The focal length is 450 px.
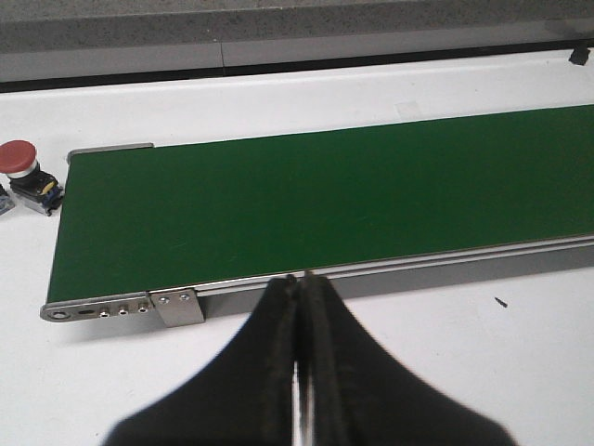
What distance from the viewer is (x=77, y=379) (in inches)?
14.86

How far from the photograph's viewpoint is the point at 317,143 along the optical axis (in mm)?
443

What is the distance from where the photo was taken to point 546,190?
0.42 metres

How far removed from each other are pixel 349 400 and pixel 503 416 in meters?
0.37

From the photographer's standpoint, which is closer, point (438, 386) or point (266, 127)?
point (438, 386)

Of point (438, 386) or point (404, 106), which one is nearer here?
point (438, 386)

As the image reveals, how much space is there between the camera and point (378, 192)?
1.347 feet

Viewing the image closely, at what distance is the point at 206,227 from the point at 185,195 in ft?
0.13

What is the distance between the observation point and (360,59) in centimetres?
61.7

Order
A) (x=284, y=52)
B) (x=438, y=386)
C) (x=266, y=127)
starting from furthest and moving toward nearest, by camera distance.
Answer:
(x=284, y=52) > (x=266, y=127) > (x=438, y=386)

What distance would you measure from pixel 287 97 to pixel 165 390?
0.37m

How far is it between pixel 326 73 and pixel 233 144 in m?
0.23

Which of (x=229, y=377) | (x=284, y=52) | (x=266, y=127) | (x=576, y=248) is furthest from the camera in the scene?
(x=284, y=52)

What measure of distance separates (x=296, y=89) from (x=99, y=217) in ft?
1.00

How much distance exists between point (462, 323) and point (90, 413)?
0.32 m

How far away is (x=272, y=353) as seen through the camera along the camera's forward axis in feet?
0.26

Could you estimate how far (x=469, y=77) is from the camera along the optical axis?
610mm

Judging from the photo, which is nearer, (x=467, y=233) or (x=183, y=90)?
(x=467, y=233)

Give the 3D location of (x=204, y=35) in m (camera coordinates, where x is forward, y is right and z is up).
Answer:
(0.538, -0.110, 0.196)

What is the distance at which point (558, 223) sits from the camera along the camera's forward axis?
396 mm

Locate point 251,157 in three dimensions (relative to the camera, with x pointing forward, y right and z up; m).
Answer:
(0.430, -0.044, 0.043)

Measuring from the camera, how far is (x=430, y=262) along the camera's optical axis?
382mm

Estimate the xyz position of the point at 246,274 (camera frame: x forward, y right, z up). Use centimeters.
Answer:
(36.1, -4.1, -5.7)
